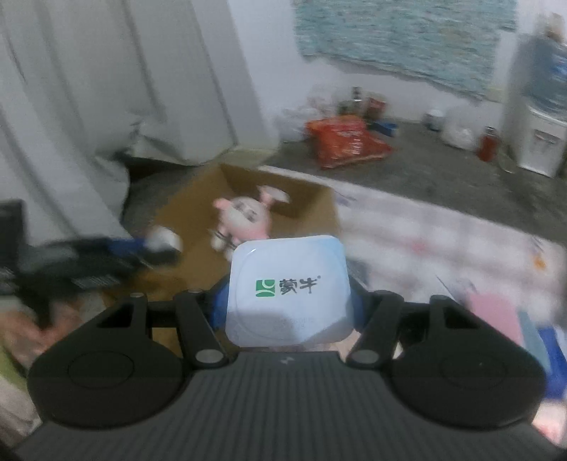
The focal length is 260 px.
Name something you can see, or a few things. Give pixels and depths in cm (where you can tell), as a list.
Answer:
- cardboard box (319,209): 40.6 cm
- white curtain (89,89): 106.8 cm
- pink plush (245,220): 50.4 cm
- pale blue square pack (287,284): 11.3 cm
- ring (165,241)

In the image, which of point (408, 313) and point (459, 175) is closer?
point (408, 313)

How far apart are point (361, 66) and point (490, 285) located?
5.324 ft

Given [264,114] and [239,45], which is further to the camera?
[264,114]

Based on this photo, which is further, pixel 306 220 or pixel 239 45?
pixel 239 45

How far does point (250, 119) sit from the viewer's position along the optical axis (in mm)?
1551

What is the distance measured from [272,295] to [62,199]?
1413 mm

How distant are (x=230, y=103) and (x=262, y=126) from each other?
0.266 meters

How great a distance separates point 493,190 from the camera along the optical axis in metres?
1.021

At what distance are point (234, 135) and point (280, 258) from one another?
1748mm

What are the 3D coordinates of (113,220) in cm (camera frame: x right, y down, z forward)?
(-91.9, 2.0, 117.0)

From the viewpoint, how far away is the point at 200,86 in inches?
56.74

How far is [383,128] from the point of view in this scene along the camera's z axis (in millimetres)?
1572

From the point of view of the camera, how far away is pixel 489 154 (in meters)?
1.140

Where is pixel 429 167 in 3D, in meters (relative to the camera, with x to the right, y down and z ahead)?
(0.742, -0.258, 1.258)

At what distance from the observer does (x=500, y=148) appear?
4.013ft

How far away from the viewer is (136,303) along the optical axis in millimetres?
75

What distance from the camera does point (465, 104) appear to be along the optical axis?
127.5 cm
